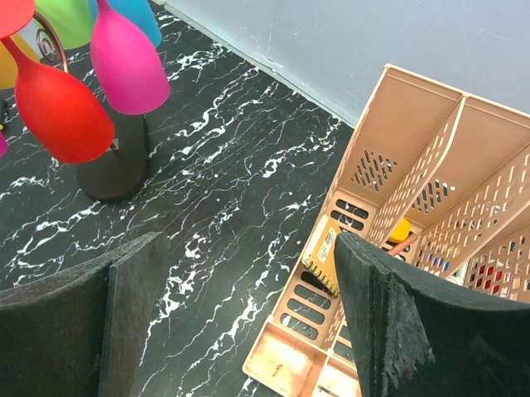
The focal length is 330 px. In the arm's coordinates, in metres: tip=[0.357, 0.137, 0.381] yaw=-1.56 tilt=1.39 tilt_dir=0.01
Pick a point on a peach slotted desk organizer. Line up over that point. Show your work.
Peach slotted desk organizer: at (436, 156)
Where the gripper would land: (254, 335)
Offset right in the picture ≈ 0.178 m
Offset up in the picture ≈ 0.131 m
Picture right, in the arm's axes = (cos(yaw), sin(yaw)) = (cos(-1.56), sin(-1.56)) = (0.011, -1.000)
Picture up, in the arm's axes = (-sin(yaw), cos(yaw)) = (1.000, 0.011)
Move = offset right × picture right + offset up × picture up = 0.178 × (0.011, -1.000) + 0.131 × (1.000, 0.011) = (0.133, -0.177) m
New position = tip + move = (0.357, 0.137) + (0.133, -0.177) = (0.490, -0.040) m
Distance to move = √(0.133² + (-0.177)²) = 0.221 m
Already lined up (within 0.02 m)? 0.221 ≥ 0.02, so no
